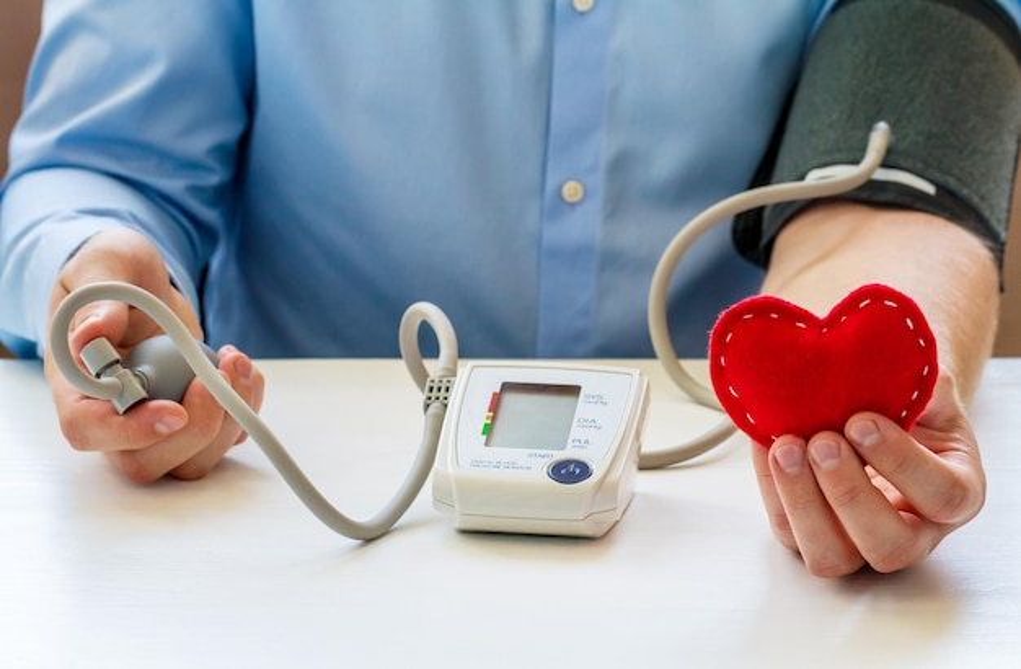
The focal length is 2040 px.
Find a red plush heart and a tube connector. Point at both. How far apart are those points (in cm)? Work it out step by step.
Red plush heart: at (822, 363), depth ≈ 90.6 cm
Tube connector: at (114, 369), depth ≈ 102.9 cm
Gap in the image plane ≈ 33.8 cm
Depth gap = 102.9 - 90.6 = 12.3 cm
Straight-line distance = √(gap in the image plane² + depth gap²) = √(33.8² + 12.3²) = 36.0 cm
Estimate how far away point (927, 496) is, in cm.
91.4
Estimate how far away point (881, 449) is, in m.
0.896
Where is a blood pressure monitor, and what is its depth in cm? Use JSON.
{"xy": [540, 447], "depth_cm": 99.5}
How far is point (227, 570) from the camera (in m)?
0.957
